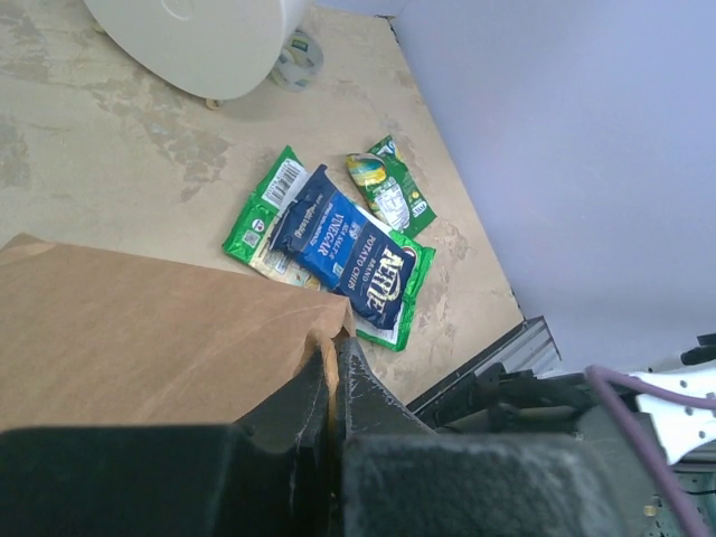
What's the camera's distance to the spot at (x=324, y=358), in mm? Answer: 118mm
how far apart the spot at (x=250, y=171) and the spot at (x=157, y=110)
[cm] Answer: 13.5cm
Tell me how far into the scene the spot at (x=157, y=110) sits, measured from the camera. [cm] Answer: 54.4cm
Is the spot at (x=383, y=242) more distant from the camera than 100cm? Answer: nope
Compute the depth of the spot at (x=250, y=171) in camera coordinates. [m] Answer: 0.599m
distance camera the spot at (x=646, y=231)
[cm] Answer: 73.1cm
